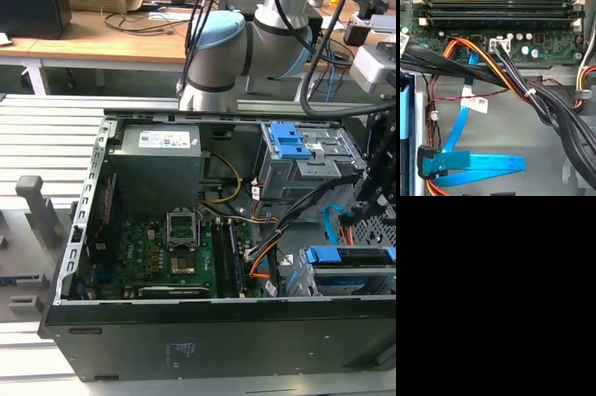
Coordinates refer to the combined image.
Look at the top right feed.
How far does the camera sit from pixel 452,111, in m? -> Close to 0.343 metres.
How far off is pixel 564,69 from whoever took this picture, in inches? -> It's 14.1 inches away.
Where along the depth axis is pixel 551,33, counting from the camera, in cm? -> I'd estimate 34.4 centimetres.
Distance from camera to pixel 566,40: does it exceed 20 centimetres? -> yes
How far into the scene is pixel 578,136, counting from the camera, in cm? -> Maybe 26.8 centimetres.
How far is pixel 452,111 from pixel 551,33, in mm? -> About 123 millimetres, straight-line.
